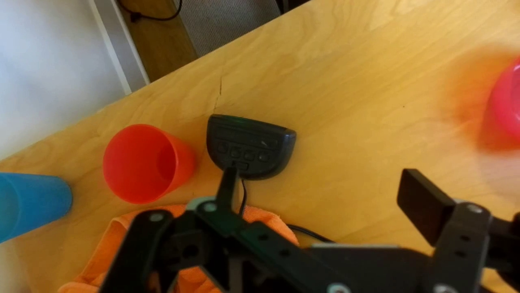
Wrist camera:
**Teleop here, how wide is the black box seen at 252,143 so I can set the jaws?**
Approximately 62 mm.

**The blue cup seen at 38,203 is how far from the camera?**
Approximately 322 mm.

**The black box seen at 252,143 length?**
Approximately 93 mm.

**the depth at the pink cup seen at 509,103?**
Approximately 299 mm.

